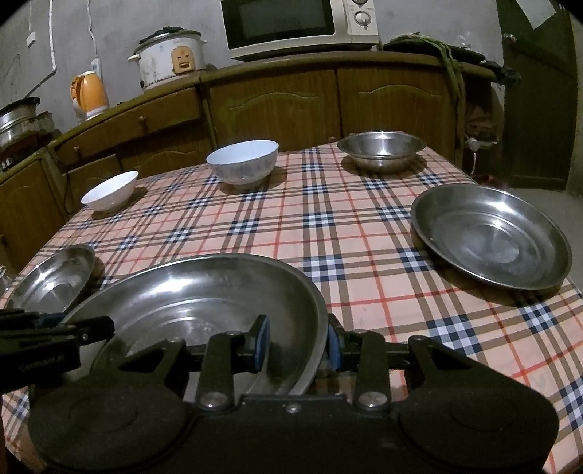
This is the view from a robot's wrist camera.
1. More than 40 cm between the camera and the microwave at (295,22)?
Yes.
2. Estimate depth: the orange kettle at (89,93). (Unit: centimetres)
73.6 cm.
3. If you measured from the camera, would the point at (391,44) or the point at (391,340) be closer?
The point at (391,340).
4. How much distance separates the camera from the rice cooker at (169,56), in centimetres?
71.6 cm.
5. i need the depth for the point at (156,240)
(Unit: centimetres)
38.0 cm.
